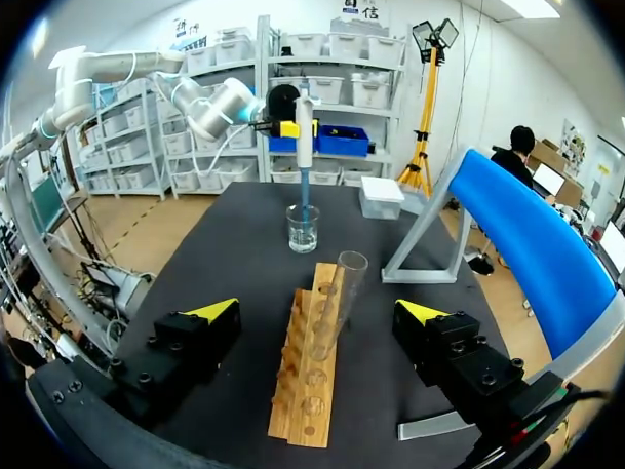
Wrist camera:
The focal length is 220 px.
the depth at the spot at (211, 299)? Tell me briefly.
Answer: Somewhere near 34.7 cm.
Estimate the distance from the camera to the white box at (381, 201). Tell me briefly.
Answer: I'd estimate 52.9 cm.
I want to know how far the spot at (405, 63) is from the camera. Tell me briefly.
Answer: Depth: 121.9 cm.
Does the spot at (374, 398) or the spot at (161, 190) sit farther from the camera? Tell me briefly.
Answer: The spot at (161, 190), it's more distant.
Is the spot at (357, 237) less than 24 cm out from the lens?
Answer: Nope.
what depth is the spot at (240, 151) at
Tell me briefly.
Answer: 182.6 cm, roughly.
Camera distance of the spot at (197, 212)? Tell me briefly.
Answer: Roughly 195.6 cm from the viewpoint.
